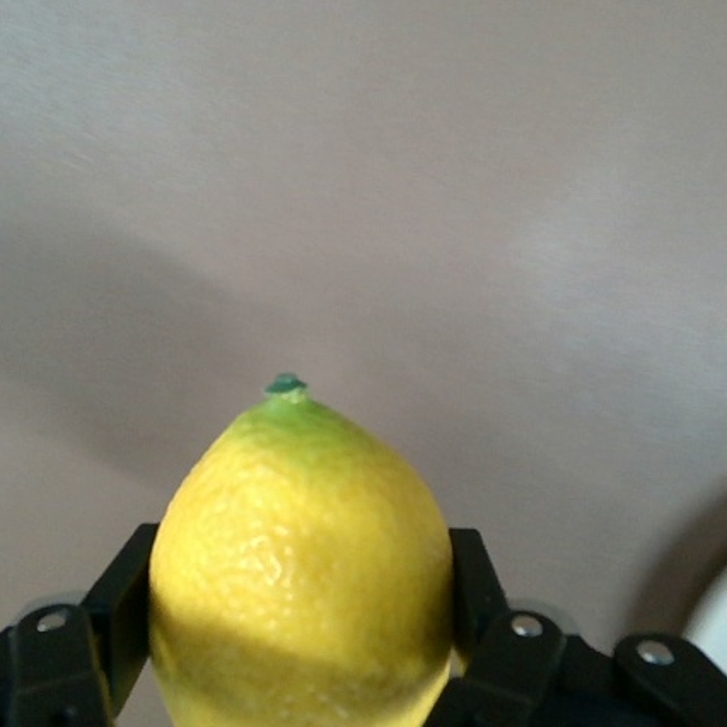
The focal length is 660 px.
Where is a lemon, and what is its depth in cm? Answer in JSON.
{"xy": [301, 555], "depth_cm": 11.8}
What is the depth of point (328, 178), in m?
0.248
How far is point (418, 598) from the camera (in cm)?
12.4
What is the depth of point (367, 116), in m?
0.244
